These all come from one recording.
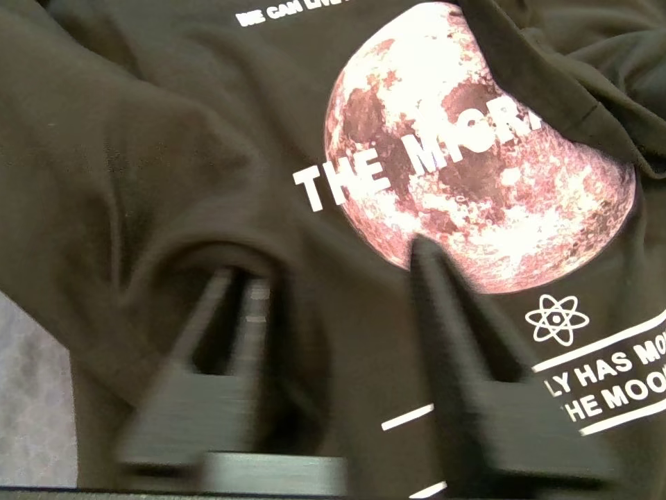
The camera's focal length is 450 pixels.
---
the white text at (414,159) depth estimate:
20.0 centimeters
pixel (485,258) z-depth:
19.0 centimeters
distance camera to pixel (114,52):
19.4 centimeters
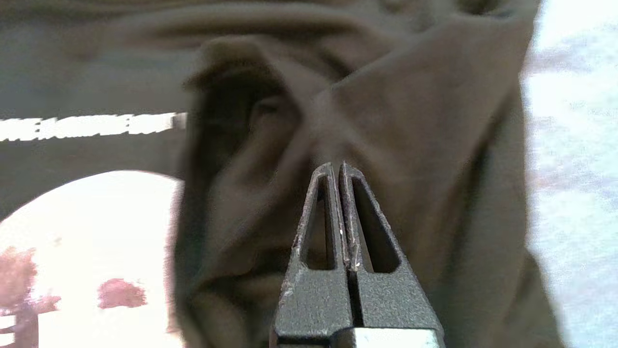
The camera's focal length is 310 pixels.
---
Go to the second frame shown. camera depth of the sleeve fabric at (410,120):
13.0 centimeters
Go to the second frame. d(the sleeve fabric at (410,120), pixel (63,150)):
15.0 centimeters
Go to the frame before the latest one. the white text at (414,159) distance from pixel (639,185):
9.4 centimeters
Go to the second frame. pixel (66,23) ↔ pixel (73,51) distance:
1.4 centimeters
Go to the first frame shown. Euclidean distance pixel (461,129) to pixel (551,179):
4.3 centimeters
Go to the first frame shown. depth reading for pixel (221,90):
19.5 centimeters
